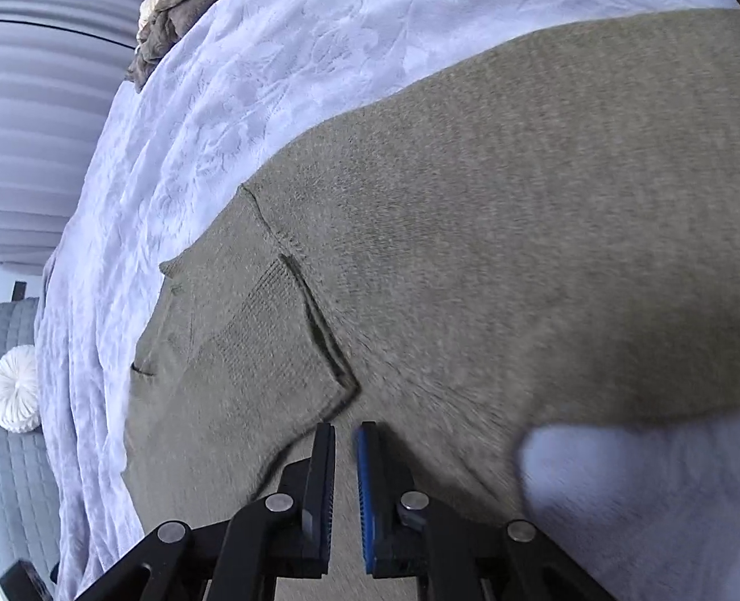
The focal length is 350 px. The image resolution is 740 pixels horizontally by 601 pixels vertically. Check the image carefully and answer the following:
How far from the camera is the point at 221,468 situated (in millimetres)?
181

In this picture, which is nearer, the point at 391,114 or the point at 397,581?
the point at 397,581

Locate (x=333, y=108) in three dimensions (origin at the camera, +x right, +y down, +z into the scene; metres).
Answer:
(-0.017, -0.104, 0.168)

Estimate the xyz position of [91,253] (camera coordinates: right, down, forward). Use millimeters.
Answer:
(-663, -139, 646)

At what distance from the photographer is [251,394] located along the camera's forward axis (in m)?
0.17

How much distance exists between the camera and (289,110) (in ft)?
0.62

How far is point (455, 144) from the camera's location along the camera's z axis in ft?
0.38

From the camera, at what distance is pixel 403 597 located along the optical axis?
0.10 metres

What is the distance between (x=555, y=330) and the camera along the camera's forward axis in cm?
8.5

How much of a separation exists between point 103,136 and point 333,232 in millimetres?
1271

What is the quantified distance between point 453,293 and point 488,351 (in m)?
0.02

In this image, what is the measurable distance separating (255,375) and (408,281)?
98 millimetres

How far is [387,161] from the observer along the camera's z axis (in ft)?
0.43

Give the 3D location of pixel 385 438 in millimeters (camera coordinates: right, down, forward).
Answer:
(6, 47, 114)

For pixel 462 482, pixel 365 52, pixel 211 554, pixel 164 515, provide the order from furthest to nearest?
pixel 164 515
pixel 365 52
pixel 462 482
pixel 211 554

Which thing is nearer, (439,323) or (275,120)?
(439,323)

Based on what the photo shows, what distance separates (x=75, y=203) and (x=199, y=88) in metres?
1.85

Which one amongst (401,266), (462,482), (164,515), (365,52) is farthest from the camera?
(164,515)

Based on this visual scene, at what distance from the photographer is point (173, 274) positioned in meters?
0.24

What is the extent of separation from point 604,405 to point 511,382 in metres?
0.03

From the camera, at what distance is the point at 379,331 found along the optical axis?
12.5cm

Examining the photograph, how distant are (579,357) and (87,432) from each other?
34.23 inches

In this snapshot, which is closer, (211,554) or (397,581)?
(211,554)
